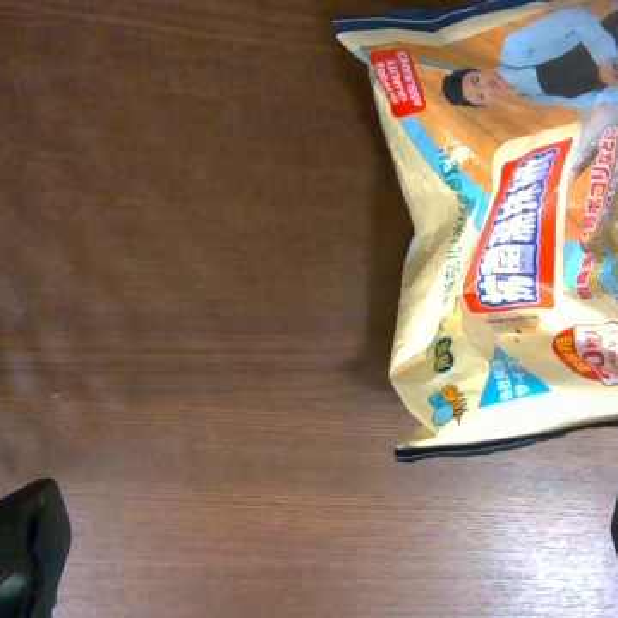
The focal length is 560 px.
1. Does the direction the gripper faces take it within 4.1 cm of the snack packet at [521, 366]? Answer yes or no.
no
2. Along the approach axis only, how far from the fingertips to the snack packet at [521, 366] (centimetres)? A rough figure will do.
roughly 14 cm
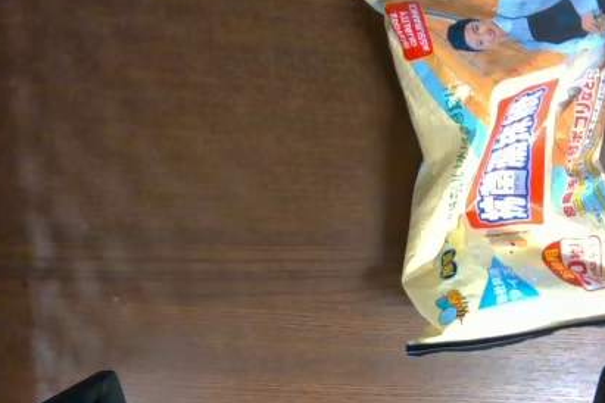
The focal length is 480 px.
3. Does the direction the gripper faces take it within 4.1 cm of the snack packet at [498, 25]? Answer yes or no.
no
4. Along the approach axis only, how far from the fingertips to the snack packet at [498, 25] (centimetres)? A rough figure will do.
roughly 17 cm
